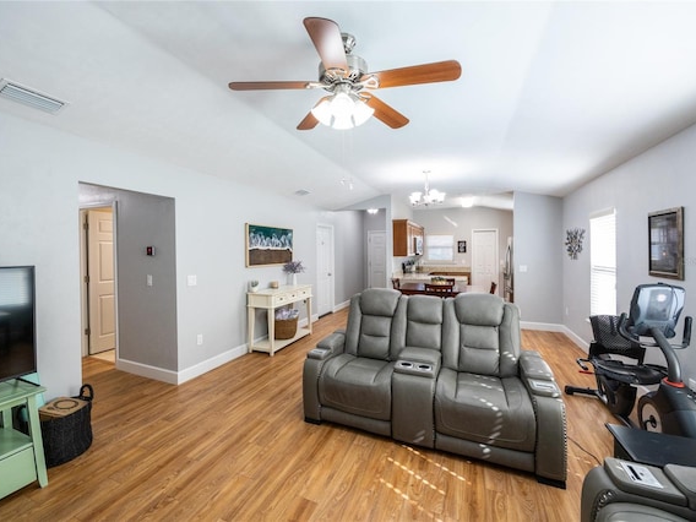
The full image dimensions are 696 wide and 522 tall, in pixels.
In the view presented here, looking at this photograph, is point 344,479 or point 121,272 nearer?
point 344,479

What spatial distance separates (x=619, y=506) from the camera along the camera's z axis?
4.01 feet

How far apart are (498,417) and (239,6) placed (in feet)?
9.38

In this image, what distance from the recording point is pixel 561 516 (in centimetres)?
183

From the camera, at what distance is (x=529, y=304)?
603 centimetres

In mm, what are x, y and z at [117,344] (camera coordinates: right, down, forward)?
(-2954, 1069, 3882)

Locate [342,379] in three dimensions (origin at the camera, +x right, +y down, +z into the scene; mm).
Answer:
(-52, 968, 2577)

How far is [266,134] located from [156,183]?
127cm

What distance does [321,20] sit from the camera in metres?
1.22

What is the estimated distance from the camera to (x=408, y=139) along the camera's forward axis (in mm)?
3518

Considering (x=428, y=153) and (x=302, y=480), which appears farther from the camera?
(x=428, y=153)

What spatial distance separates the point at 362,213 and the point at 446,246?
2637 millimetres

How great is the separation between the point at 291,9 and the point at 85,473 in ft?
10.5

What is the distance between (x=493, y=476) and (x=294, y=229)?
456 centimetres

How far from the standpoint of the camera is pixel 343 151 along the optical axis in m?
4.04

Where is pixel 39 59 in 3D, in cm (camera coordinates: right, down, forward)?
(-184, -120, 179)

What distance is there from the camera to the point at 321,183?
521cm

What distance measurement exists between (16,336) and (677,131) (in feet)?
16.6

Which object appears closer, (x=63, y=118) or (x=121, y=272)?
(x=63, y=118)

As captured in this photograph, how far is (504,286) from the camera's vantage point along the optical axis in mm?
8468

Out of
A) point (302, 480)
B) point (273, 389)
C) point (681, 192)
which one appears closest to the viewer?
point (302, 480)

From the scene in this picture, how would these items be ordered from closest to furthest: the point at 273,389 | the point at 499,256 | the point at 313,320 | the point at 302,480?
the point at 302,480 → the point at 273,389 → the point at 313,320 → the point at 499,256

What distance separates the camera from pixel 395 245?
23.8 feet
